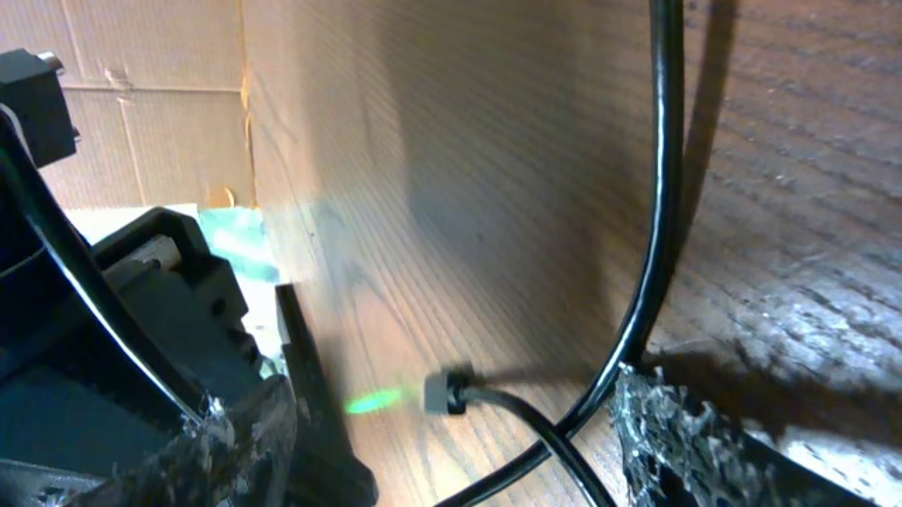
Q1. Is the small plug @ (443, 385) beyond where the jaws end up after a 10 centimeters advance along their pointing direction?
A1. no

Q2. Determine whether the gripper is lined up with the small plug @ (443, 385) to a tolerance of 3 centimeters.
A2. no

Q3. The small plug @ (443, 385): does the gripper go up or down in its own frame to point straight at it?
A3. down

